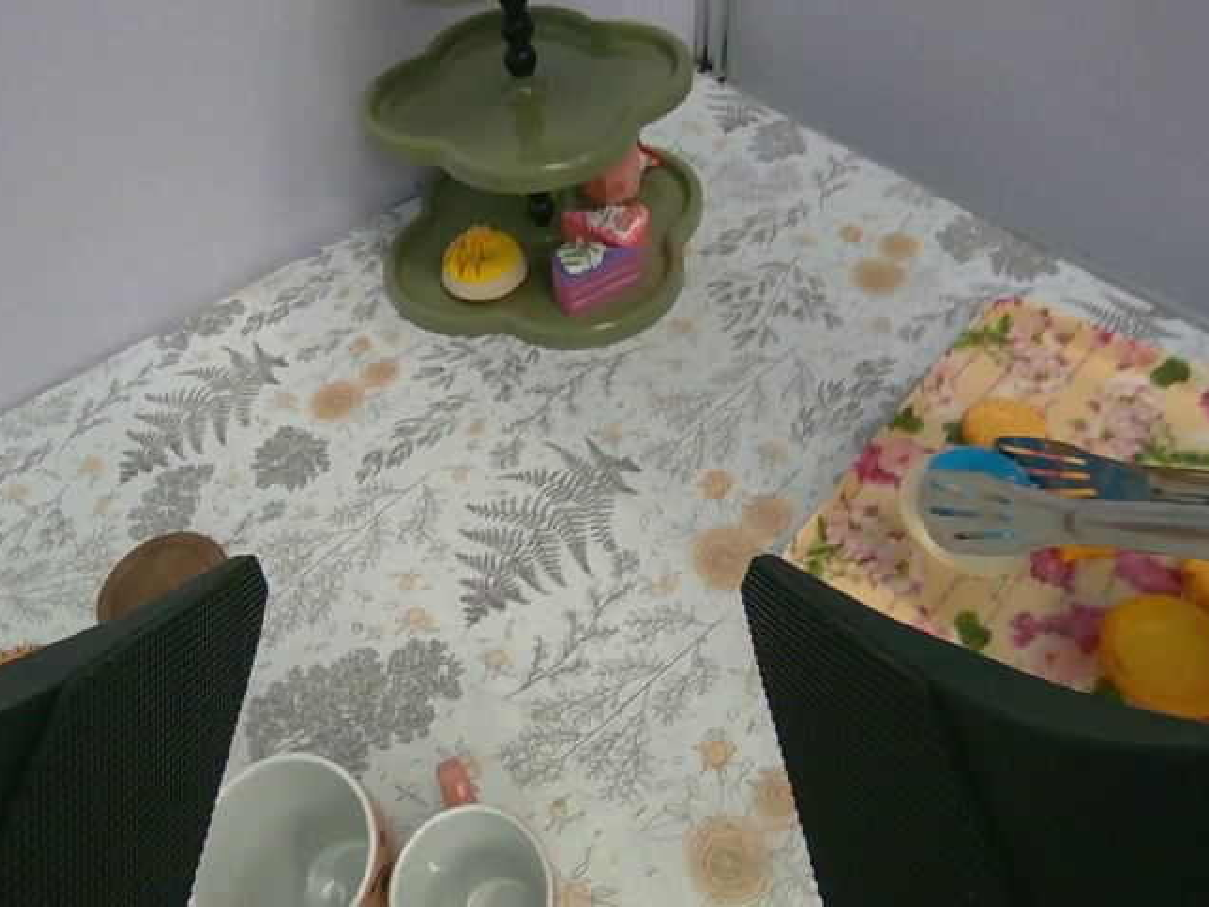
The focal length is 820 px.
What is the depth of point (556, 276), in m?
0.63
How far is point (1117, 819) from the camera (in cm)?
5.9
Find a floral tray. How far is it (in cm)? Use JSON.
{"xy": [1136, 405], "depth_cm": 51.8}
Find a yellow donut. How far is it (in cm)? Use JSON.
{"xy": [996, 416], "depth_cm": 51.2}
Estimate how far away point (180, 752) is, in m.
0.11
